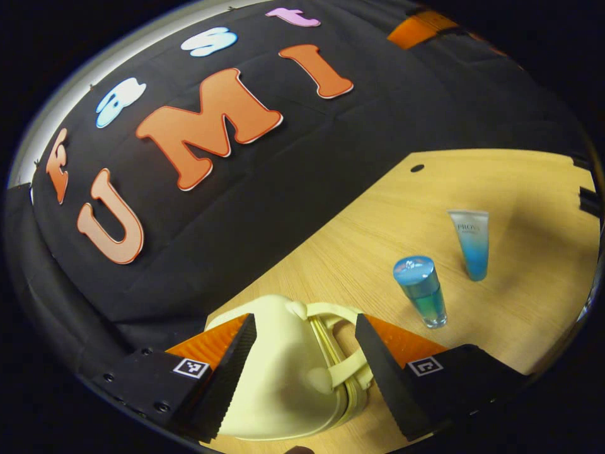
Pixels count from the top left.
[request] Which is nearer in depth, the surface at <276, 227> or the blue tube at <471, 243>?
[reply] the blue tube at <471, 243>
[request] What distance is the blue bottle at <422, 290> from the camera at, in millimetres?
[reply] 155 millimetres
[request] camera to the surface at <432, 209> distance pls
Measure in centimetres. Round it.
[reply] 41 centimetres
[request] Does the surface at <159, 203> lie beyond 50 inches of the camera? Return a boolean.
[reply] false
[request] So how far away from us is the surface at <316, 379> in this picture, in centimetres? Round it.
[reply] 16 centimetres
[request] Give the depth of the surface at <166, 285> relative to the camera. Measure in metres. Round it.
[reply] 0.60 metres
